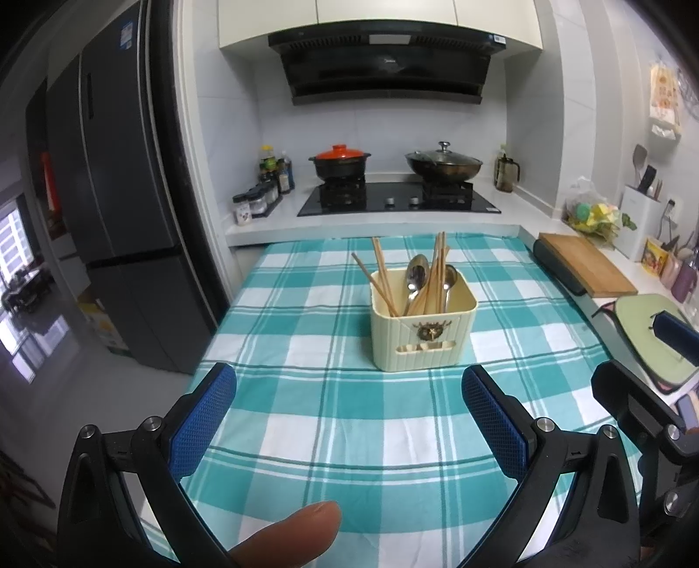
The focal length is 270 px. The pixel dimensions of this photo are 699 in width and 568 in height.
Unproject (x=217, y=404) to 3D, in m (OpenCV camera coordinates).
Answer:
(-0.051, 0.045, 0.091)

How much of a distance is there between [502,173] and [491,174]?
125mm

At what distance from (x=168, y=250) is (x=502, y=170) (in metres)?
1.51

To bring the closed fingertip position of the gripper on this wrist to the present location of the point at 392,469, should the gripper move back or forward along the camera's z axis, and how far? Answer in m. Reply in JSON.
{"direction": "forward", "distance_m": 0.164}

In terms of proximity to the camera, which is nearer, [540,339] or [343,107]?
[540,339]

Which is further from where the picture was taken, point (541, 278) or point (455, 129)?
point (455, 129)

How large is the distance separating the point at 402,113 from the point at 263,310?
1101 mm

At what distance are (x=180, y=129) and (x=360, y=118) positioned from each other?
2.730 feet

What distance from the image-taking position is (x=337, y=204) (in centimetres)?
97.6

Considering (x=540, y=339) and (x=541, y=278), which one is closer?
(x=540, y=339)

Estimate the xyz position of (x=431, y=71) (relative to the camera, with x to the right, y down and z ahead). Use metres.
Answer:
(0.351, -0.913, 0.812)

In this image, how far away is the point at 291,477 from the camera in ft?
0.96

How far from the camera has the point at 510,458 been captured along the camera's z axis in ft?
0.20

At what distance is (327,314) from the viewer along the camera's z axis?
1.859 ft

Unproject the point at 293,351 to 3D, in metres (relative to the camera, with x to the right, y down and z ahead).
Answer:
(-0.099, 0.116, 0.486)

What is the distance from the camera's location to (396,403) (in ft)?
1.26

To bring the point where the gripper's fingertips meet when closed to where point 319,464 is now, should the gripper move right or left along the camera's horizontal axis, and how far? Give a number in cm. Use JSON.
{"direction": "left", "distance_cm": 3.7}

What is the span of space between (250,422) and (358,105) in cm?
129.4

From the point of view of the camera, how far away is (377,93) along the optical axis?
95.7cm

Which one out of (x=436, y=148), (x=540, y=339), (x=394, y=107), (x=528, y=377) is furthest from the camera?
(x=436, y=148)

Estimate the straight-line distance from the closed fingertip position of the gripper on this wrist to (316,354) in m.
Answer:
0.36

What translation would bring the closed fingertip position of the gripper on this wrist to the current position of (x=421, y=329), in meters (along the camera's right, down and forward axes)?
(0.106, 0.021, 0.240)

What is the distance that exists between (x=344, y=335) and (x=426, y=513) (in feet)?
1.14

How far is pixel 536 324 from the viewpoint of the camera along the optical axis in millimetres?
472

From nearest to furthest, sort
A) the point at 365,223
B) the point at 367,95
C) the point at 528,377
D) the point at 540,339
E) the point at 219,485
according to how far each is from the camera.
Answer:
1. the point at 219,485
2. the point at 528,377
3. the point at 540,339
4. the point at 365,223
5. the point at 367,95

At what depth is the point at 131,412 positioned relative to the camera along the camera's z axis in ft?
3.50

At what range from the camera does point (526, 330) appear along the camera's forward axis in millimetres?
464
